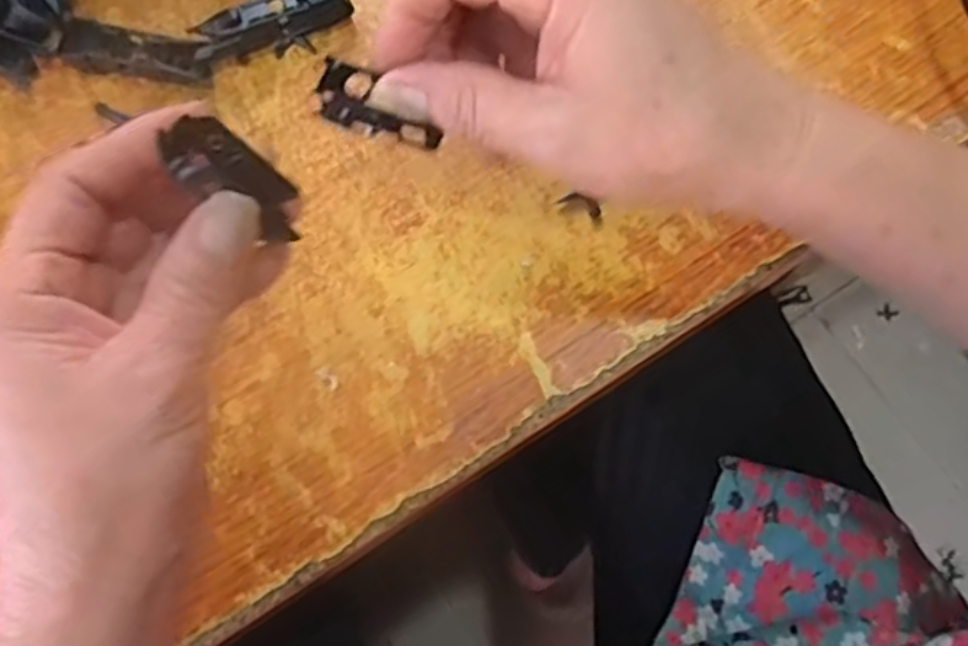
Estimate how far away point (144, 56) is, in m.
0.35
